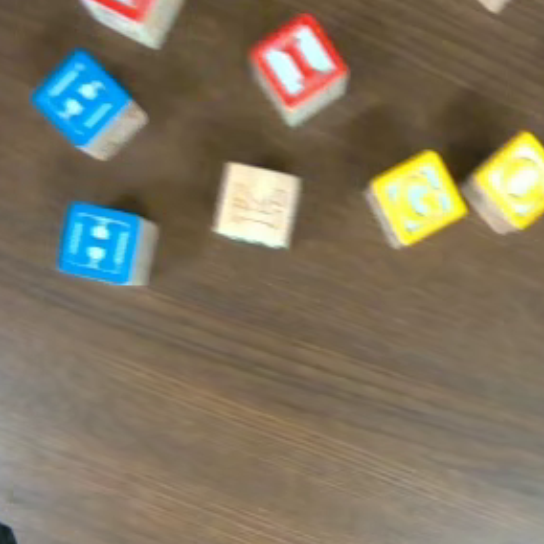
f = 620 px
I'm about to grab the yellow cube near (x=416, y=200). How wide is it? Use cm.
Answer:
Best guess: 3.5 cm.
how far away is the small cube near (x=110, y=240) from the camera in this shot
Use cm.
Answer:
Maybe 26.1 cm.
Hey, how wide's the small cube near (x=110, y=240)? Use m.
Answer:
It's about 0.037 m across.
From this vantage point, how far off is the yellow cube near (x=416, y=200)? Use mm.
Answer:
Somewhere near 263 mm.
